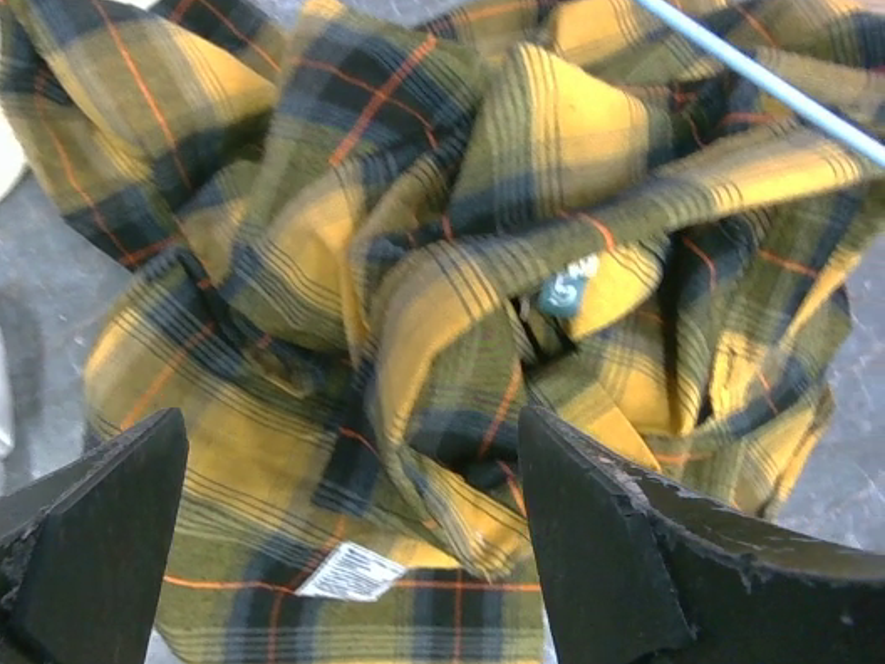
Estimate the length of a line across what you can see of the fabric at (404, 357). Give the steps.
Actual span: about 37.3 cm
Opposite edges: (92, 360), (832, 353)
Span in pixels = sqrt((832 - 92)^2 + (360 - 353)^2) = 740 px
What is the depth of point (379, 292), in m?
0.209
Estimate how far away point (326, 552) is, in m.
0.280
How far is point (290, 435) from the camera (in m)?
0.302
